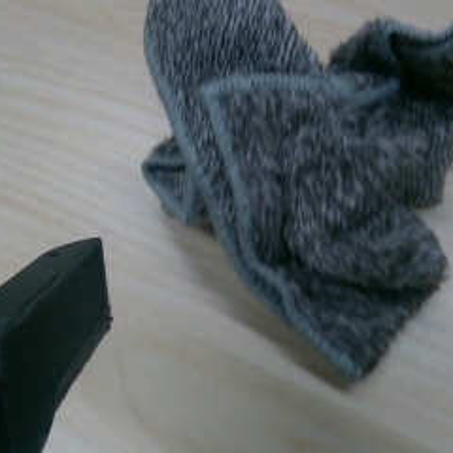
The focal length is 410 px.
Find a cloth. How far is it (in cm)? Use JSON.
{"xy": [319, 178], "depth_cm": 14.5}
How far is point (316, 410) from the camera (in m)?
0.146
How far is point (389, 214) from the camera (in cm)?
15.8
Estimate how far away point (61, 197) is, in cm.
19.1
